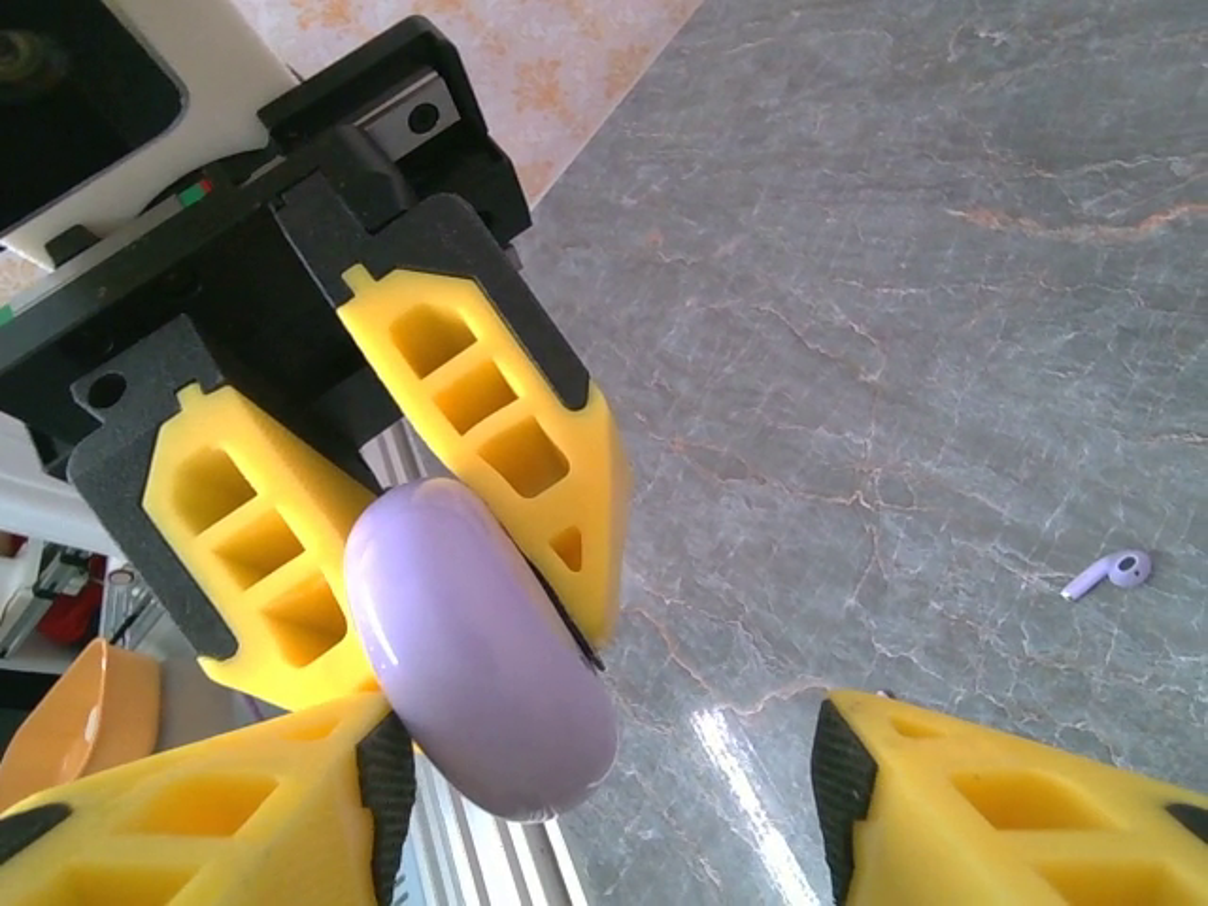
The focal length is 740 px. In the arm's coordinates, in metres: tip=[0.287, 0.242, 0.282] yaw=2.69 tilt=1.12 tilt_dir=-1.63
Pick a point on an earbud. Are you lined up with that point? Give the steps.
Earbud: at (1125, 567)
Going straight down, the gripper lands at: (614, 724)
Offset right in the image ~ 0.050 m
Offset up in the image ~ 0.084 m
Image right, in the arm's axes = (cos(yaw), sin(yaw)) = (cos(2.69), sin(2.69)) = (-0.900, 0.436)
Image up, in the arm's axes = (-sin(yaw), cos(yaw)) = (-0.436, -0.900)
Move = offset right * image right + offset up * image up = 0.050 * (-0.900, 0.436) + 0.084 * (-0.436, -0.900) = (-0.082, -0.054) m
Target = tip + move = (0.287, 0.242) + (-0.082, -0.054) = (0.205, 0.188) m
Distance to move = sqrt((-0.082)**2 + (-0.054)**2) = 0.098 m
Lined up (within 0.02 m)? 0.098 >= 0.02, so no
